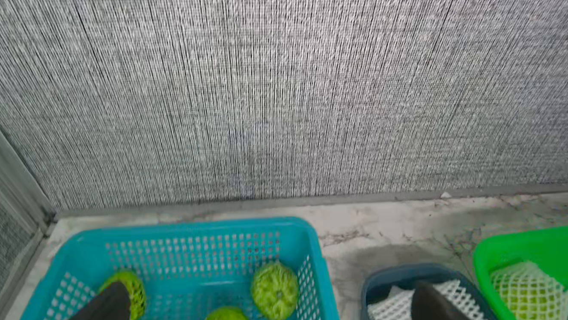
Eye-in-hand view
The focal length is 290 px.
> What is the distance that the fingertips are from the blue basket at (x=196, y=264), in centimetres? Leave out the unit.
37.5
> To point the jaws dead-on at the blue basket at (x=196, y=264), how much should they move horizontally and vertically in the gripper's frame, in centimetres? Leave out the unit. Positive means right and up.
(-10.1, -27.1)
